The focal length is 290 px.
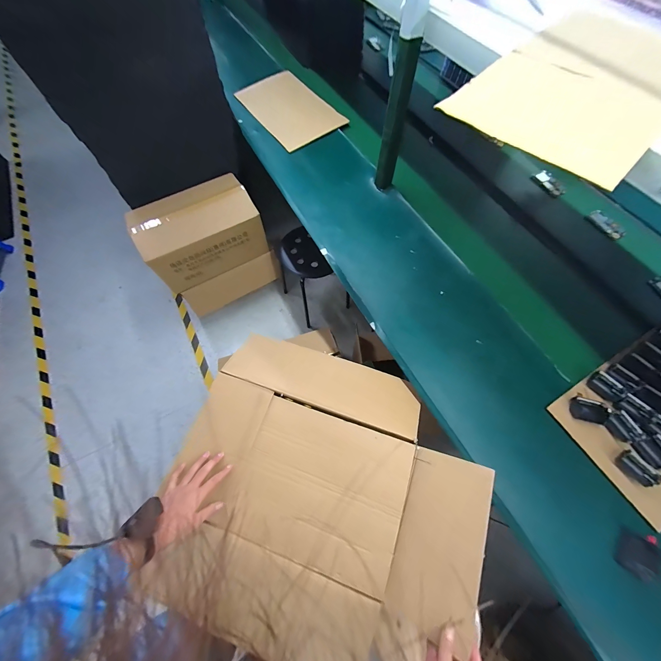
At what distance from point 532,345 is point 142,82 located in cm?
157.5

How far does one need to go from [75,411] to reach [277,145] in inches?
70.27

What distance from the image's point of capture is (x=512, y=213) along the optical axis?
44.32 inches

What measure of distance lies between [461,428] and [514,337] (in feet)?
0.94

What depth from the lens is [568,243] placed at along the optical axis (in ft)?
3.44

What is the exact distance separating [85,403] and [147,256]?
3.422ft

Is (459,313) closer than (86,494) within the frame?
Yes

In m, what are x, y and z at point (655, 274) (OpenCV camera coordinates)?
(1.008, -0.173, 0.887)

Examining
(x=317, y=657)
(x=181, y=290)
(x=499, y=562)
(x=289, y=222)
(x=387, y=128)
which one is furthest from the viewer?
(x=289, y=222)

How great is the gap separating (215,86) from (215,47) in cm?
58.9

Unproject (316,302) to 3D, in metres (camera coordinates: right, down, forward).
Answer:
(-0.083, -0.170, 1.732)

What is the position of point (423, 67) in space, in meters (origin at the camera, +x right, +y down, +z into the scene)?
(0.407, -1.155, 1.257)

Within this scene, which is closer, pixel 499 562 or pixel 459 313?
pixel 459 313

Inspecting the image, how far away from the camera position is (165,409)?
1.78 m

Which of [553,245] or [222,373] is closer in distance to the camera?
[222,373]

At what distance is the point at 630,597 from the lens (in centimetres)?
56.1

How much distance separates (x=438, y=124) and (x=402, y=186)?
362 mm

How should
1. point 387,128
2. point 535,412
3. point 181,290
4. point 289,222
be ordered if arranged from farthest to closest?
point 289,222 → point 181,290 → point 387,128 → point 535,412

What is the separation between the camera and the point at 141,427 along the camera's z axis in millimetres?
1723

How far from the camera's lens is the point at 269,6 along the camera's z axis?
4.792 ft

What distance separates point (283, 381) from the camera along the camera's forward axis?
785mm

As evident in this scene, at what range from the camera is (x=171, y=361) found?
5.750 ft

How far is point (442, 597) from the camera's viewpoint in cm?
75.2
